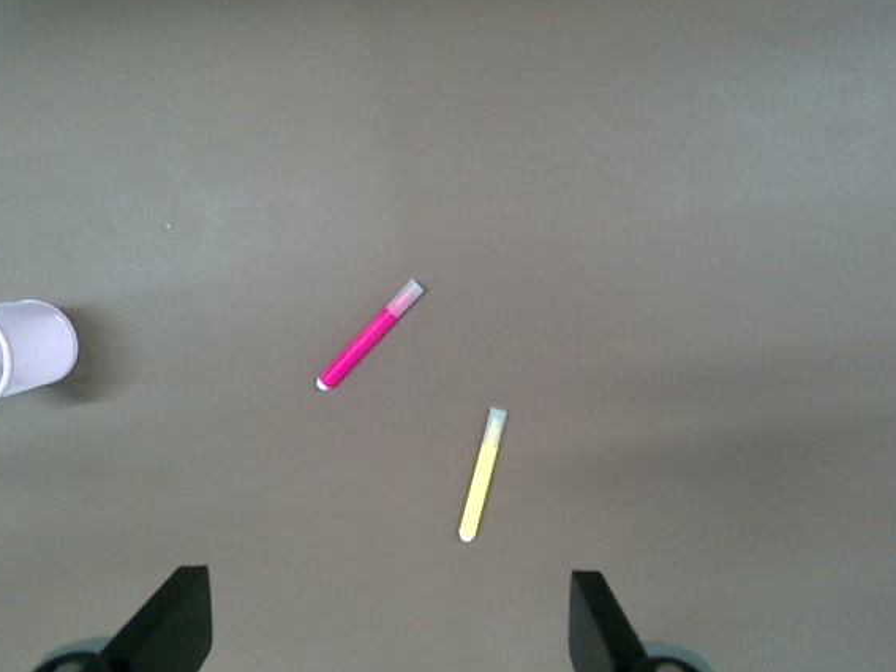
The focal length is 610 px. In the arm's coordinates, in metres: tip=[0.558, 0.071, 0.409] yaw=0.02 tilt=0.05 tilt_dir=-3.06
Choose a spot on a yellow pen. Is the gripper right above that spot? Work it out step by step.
Yellow pen: pixel (498, 415)
Where the gripper would land: (444, 372)
Error right in the image ≈ 0.050 m
Error up in the image ≈ -0.041 m
Image right, in the arm's axes = (cos(yaw), sin(yaw)) = (cos(0.02), sin(0.02)) = (1.000, 0.020)
Image up, in the arm's axes = (-sin(yaw), cos(yaw)) = (-0.020, 1.000)
Move = error right × image right + error up × image up = 0.050 × (1.000, 0.020) + (-0.041) × (-0.020, 1.000) = (0.051, -0.040) m
Goal = tip + move = (0.558, 0.071) + (0.051, -0.040) = (0.609, 0.031) m
Length of the move = √(0.051² + (-0.040)²) = 0.065 m
Lined up (within 0.02 m)? 0.065 ≥ 0.02, so no
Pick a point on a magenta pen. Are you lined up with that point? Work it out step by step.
Magenta pen: pixel (389, 315)
Where the gripper would land: (444, 372)
Error right in the image ≈ -0.051 m
Error up in the image ≈ 0.054 m
Image right, in the arm's axes = (cos(yaw), sin(yaw)) = (cos(0.02), sin(0.02)) = (1.000, 0.020)
Image up, in the arm's axes = (-sin(yaw), cos(yaw)) = (-0.020, 1.000)
Move = error right × image right + error up × image up = -0.051 × (1.000, 0.020) + 0.054 × (-0.020, 1.000) = (-0.052, 0.053) m
Goal = tip + move = (0.558, 0.071) + (-0.052, 0.053) = (0.506, 0.124) m
Length of the move = √((-0.052)² + 0.053²) = 0.074 m
Lined up (within 0.02 m)? 0.074 ≥ 0.02, so no
